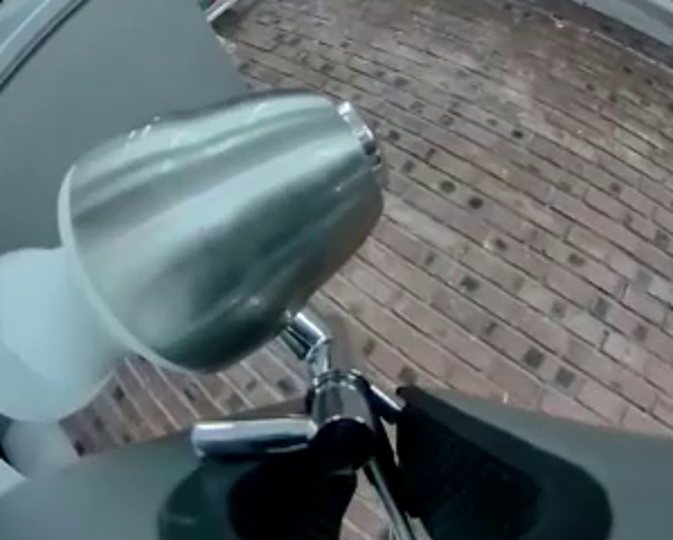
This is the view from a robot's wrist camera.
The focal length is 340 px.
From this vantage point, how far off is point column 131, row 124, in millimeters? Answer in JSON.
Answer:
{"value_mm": 710}
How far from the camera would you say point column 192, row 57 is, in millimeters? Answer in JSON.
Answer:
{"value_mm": 707}
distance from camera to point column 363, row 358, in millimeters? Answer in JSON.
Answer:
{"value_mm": 736}
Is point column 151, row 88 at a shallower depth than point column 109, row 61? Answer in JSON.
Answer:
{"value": false}
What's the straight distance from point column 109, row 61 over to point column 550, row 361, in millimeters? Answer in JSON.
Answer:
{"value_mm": 1129}
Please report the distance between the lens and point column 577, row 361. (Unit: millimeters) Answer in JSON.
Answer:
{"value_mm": 623}
